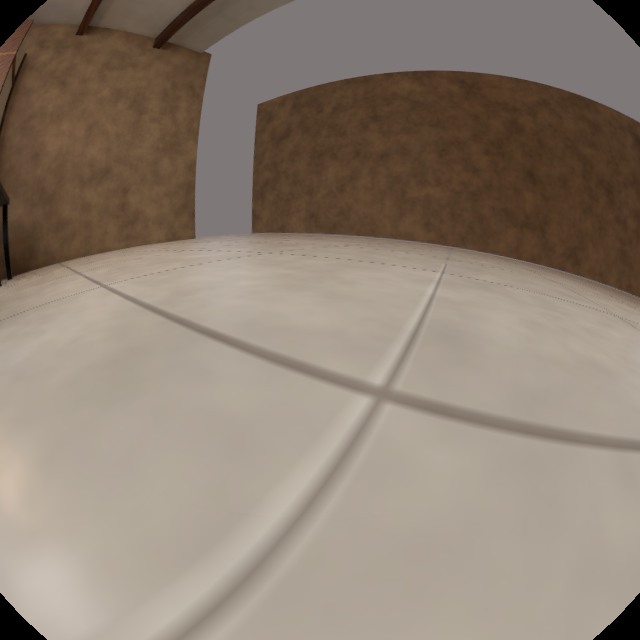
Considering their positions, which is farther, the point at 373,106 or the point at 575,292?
the point at 373,106

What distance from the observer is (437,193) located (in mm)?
3333

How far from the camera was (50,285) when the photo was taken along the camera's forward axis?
442 mm

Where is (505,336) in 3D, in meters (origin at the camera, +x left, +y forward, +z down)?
(-0.186, 0.207, 0.017)

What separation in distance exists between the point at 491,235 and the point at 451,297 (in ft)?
12.728

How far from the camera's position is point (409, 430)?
10.3 cm

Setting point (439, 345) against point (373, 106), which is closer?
point (439, 345)

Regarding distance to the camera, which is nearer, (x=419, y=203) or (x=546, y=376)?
(x=546, y=376)

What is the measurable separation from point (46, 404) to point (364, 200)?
451.3 cm

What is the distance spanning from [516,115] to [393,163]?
238.4 cm

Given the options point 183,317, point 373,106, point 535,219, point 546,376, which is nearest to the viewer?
point 546,376

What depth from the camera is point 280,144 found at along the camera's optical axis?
4368 millimetres

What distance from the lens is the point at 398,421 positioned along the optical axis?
10.9 cm

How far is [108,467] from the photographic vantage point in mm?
65

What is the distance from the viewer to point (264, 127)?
440.2cm

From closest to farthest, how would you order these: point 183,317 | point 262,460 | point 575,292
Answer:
point 262,460 < point 183,317 < point 575,292

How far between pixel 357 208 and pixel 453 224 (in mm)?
1651

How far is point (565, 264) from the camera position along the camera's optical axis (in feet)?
8.315

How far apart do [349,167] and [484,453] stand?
4.714 meters

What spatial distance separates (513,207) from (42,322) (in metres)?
4.516

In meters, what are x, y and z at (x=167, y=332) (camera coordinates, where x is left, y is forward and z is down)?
(0.133, 0.194, 0.011)

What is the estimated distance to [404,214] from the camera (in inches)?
146.22

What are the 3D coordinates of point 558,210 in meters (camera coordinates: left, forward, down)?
(-3.616, 2.359, -1.660)
